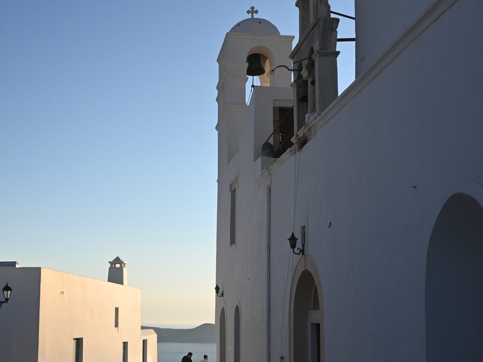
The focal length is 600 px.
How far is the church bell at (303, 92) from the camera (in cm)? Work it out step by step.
Opposite edges: (304, 80), (303, 102)
Physical size ~ 36.4 cm
Size in the image = sqrt((304 - 303)**2 + (102 - 80)**2) = 22 px
Distance = focal length * physical size / size in the image = 600 * 36.4 / 22 = 992.7 cm
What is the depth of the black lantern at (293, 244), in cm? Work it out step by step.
Opposite edges: (291, 232), (295, 253)
Physical size ~ 32.2 cm
Size in the image = sqrt((295 - 291)**2 + (253 - 232)**2) = 21 px
Distance = focal length * physical size / size in the image = 600 * 32.2 / 21 = 920.0 cm
